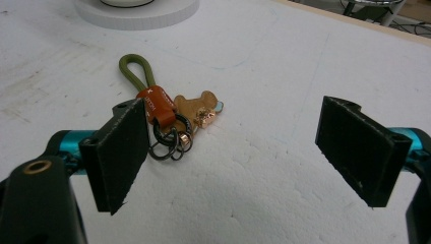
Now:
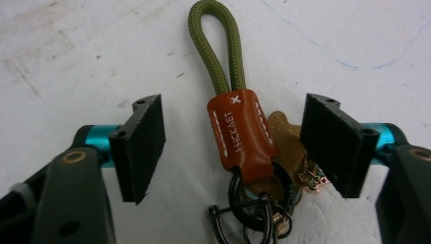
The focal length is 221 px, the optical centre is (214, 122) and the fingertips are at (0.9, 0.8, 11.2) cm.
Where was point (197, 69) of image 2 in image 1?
[129, 88]
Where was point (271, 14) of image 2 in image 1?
[169, 55]
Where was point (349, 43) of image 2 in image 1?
[217, 58]
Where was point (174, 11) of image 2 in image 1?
[110, 65]
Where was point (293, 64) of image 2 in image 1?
[186, 74]
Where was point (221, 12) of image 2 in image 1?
[138, 59]
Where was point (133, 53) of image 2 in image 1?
[88, 89]
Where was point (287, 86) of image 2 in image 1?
[184, 85]
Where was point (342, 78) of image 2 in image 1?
[215, 75]
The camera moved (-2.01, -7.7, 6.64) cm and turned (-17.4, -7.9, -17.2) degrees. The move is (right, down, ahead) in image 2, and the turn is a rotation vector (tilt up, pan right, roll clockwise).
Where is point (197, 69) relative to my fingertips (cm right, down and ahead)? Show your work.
Match in image 1: (129, 88)
Lens distortion: small
With the camera's turn undone = (129, 88) rotated by (17.4, 7.9, 17.2) degrees = (180, -4)
Disparity in y = -4 - 69 = -73 px
Pixels from centre = -4 - 122 = -126 px
Depth = (focal length · move down - pixels from centre · move ahead) / disparity = (221 · (-7.7) - (-126) · 6.64) / (-73) = (-1701.7 - (-836.64)) / (-73) = -865.06 / (-73) = 11.9 cm
Right of the camera = (x - centre x) · depth / focal length = (197 - 214) · 11.9 / 221 = -0.9 cm
Down from the camera = (y - centre y) · depth / focal length = (69 - 122) · 11.9 / 221 = -2.9 cm
From the fingertips = (right, down, depth) - fingertips = (-0.9, -2.9, 11.9) - (0.9, 0.8, 11.2) = (-1.8, -3.7, 0.7) cm
Between the fingers? no
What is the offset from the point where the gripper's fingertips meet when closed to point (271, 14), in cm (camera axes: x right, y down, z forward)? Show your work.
Match in image 1: (169, 55)
Lens distortion: small
With the camera's turn undone = (169, 55) rotated by (17.4, 7.9, 17.2) degrees = (231, -34)
Disparity in y = -34 - 14 = -48 px
Pixels from centre = -34 - 122 = -156 px
Depth = (focal length · move down - pixels from centre · move ahead) / disparity = (221 · (-7.7) - (-156) · 6.64) / (-48) = (-1701.7 - (-1035.84)) / (-48) = -665.86 / (-48) = 13.9 cm
Right of the camera = (x - centre x) · depth / focal length = (271 - 214) · 13.9 / 221 = 3.6 cm
Down from the camera = (y - centre y) · depth / focal length = (14 - 122) · 13.9 / 221 = -6.8 cm
From the fingertips = (right, down, depth) - fingertips = (3.6, -6.8, 13.9) - (0.9, 0.8, 11.2) = (2.7, -7.6, 2.7) cm
Between the fingers? no
